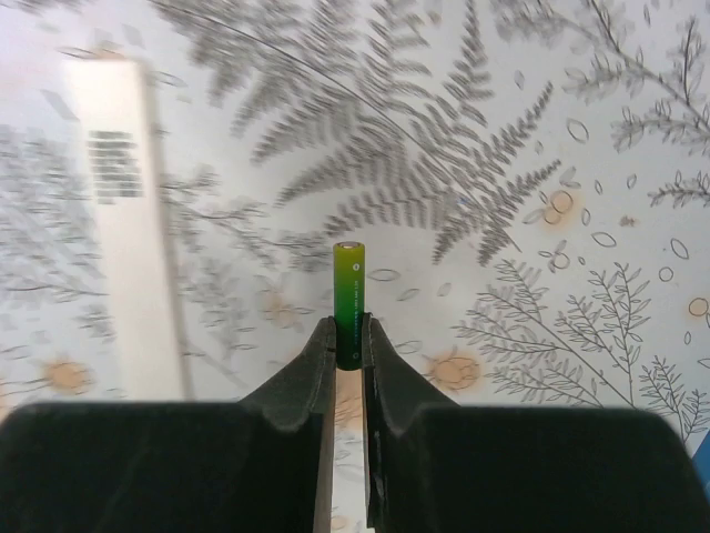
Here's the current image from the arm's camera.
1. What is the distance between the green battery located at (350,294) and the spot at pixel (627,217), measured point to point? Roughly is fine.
Roughly 12 centimetres.
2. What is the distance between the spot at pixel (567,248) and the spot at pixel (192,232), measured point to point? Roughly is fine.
Roughly 15 centimetres.
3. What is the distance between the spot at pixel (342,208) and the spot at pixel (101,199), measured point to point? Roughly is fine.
Roughly 9 centimetres.
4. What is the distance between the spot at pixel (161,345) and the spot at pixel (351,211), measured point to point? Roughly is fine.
Roughly 10 centimetres.
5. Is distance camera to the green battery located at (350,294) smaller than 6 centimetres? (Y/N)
N
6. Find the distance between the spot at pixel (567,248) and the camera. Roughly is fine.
Depth: 18 centimetres.
